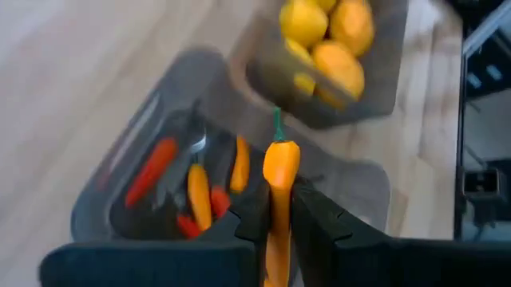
Prompt: Is point (95,183) nearer than 0.1 meters to the camera or not? Reply YES or NO.
Response: NO

Prompt: Find the depth of the orange pepper at (279,171). Answer in metres.
Response: 0.101 meters

Prompt: Does point (408,128) lie farther from the camera than point (150,185)? Reply YES or NO.
Response: YES

Prompt: Say which is nearer to the lens: point (285,103) or point (410,220).
Response: point (285,103)

Prompt: How far is point (390,22) from me, looking through this camera, in metres?
Response: 0.322 meters

